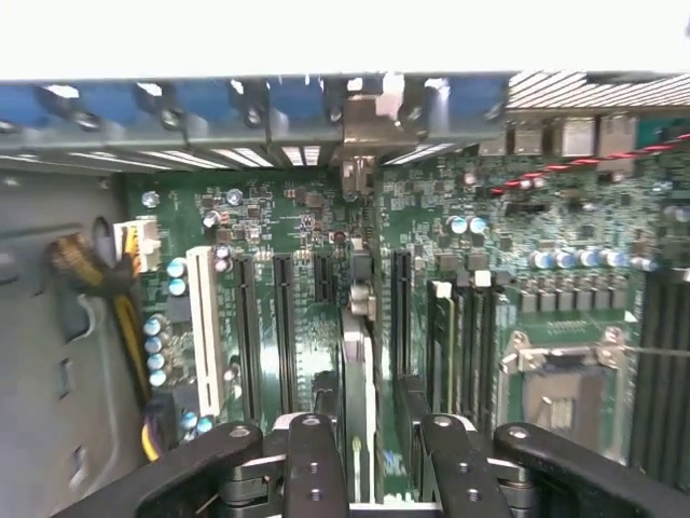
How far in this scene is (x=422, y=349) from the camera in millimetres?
232

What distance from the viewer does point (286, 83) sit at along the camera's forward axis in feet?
0.303

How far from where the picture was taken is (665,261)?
0.233 metres

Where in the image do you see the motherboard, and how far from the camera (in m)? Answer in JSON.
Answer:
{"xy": [292, 216], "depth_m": 0.218}

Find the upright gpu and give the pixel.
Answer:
(360, 379)

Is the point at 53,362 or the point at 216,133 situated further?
the point at 53,362

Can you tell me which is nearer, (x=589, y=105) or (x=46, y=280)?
(x=46, y=280)

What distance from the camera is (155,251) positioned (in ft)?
0.681

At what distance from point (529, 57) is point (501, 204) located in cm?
16.4

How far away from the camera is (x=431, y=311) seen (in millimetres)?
225

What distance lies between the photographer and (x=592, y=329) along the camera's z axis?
238mm

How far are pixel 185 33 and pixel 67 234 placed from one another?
4.78 inches

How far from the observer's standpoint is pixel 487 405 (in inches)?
9.46

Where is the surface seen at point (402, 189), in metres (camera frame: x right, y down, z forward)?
(0.030, -0.039, 0.220)

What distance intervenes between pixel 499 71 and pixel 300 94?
0.045m

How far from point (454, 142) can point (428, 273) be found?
111 mm

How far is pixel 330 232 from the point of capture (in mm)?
221

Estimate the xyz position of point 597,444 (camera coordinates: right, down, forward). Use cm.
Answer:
(15.1, 10.7, 24.9)

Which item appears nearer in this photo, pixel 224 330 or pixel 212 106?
pixel 212 106
